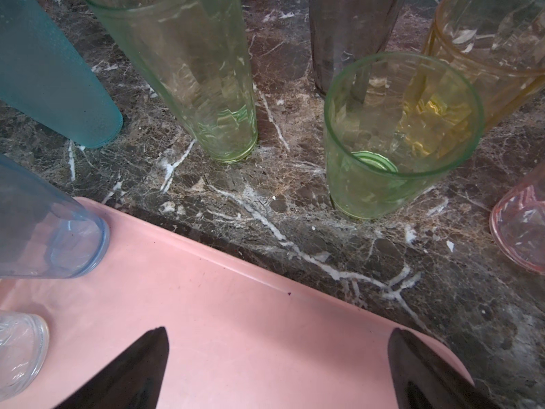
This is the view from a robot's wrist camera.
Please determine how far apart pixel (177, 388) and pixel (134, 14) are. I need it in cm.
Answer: Straight line: 22.1 cm.
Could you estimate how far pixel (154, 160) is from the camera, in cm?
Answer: Looks like 25.7 cm.
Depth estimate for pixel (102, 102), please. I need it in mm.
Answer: 251 mm from the camera.
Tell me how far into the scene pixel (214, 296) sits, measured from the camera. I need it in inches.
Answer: That's 7.5 in.
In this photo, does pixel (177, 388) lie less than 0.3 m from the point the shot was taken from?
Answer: yes
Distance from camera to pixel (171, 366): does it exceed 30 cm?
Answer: no
